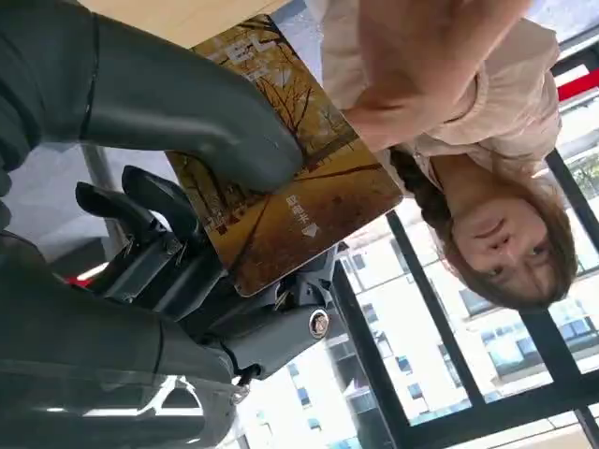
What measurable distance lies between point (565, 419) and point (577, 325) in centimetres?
68.1

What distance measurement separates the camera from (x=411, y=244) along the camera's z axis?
3.441 metres

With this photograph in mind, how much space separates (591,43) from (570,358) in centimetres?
220.2

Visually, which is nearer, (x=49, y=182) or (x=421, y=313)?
(x=49, y=182)

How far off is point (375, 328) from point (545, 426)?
4.494 feet

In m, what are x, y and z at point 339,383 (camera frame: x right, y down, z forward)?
(0.337, 1.357, 3.456)

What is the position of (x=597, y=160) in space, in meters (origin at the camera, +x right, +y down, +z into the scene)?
(2.214, -0.477, 3.056)

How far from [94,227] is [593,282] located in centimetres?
356.2

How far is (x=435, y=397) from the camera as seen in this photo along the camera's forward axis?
3.192m

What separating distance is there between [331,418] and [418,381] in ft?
2.650

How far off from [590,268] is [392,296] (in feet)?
4.680

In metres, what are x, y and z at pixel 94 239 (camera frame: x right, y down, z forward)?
(-1.525, 0.115, 2.959)

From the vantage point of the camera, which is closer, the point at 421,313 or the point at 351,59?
the point at 351,59

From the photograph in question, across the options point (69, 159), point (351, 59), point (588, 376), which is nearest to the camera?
point (351, 59)

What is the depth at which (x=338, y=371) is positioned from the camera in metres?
3.475

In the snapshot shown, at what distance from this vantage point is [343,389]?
11.279ft

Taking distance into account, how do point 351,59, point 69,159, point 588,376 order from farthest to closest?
point 588,376 → point 69,159 → point 351,59

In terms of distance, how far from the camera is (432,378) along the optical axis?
3.223 m

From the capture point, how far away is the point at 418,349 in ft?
10.823

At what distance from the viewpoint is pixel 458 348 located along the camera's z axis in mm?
3184

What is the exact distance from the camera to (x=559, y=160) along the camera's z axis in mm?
3137

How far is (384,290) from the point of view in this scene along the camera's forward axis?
3473 mm

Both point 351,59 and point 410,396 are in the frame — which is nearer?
point 351,59
